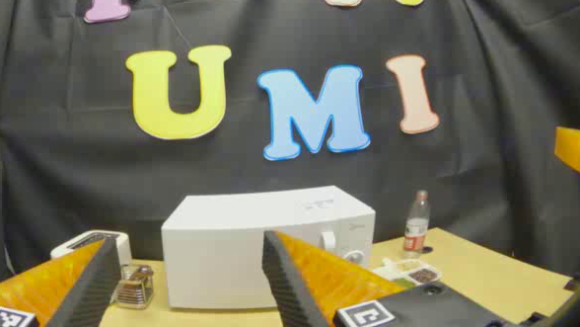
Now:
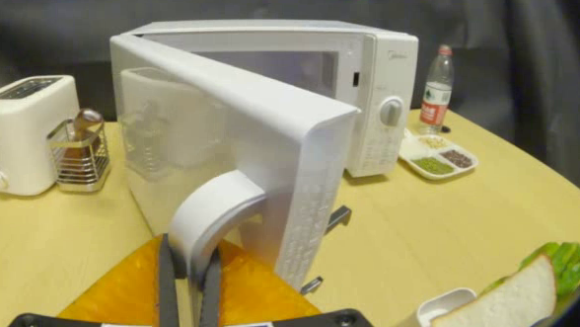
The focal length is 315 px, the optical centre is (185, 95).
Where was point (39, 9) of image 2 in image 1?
[98, 174]
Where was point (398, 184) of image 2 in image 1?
hidden
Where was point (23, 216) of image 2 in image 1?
hidden
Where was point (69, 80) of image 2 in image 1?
[125, 237]
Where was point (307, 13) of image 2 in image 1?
[311, 178]
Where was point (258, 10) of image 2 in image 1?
[271, 180]
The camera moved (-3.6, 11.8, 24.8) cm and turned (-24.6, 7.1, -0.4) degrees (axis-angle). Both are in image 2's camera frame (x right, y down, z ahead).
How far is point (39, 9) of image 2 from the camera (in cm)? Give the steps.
Same point in image 1: (98, 174)
Lens distortion: too large to triangulate
Depth by eye: about 72.1 cm
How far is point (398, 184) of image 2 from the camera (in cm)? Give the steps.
Same point in image 1: hidden, so can't triangulate
Depth by eye: about 43.4 cm
